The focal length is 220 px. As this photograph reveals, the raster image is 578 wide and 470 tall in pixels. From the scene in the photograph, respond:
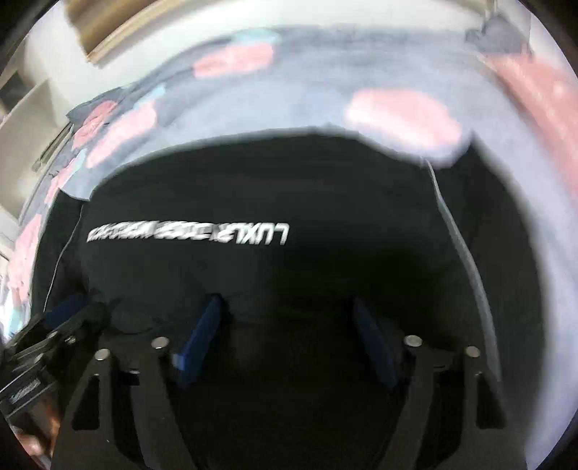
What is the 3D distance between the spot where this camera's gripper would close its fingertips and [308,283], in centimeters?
1.6

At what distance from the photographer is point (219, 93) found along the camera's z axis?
1.021 feet

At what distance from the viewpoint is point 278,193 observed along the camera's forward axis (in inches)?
6.47

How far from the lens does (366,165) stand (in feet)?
0.573

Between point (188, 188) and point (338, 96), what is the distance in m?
0.225

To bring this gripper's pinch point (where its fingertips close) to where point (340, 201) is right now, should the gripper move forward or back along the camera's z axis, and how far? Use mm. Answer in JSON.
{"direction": "forward", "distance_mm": 28}

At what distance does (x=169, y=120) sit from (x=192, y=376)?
1.295 ft

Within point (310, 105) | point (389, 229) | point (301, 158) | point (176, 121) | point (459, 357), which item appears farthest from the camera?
point (176, 121)

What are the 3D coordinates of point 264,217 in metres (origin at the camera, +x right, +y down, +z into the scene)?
(-0.018, -0.017, 0.156)

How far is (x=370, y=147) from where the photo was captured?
0.623ft

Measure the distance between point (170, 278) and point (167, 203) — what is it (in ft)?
0.221

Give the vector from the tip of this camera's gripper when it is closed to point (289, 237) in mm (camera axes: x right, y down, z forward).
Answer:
(-1, -39, 19)

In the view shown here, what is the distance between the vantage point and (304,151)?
0.613ft

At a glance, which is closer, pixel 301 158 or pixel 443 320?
pixel 443 320

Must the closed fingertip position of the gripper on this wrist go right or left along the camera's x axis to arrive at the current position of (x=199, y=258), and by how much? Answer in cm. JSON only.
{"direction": "left", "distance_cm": 6.5}

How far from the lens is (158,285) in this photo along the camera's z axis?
0.145 m

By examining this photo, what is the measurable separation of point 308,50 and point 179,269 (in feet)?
1.591

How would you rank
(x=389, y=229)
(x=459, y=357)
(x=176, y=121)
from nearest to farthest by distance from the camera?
1. (x=459, y=357)
2. (x=389, y=229)
3. (x=176, y=121)

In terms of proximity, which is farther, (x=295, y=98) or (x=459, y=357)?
(x=295, y=98)

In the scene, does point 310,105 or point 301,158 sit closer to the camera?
point 301,158

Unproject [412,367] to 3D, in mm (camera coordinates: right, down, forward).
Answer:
(45, 46, 63)

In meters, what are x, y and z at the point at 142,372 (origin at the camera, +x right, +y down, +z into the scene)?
(-0.051, 0.046, 0.055)

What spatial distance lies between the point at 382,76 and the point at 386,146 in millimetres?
193

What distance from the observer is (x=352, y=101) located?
23.7cm

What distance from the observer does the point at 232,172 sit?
180mm

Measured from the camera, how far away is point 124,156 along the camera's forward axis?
290mm
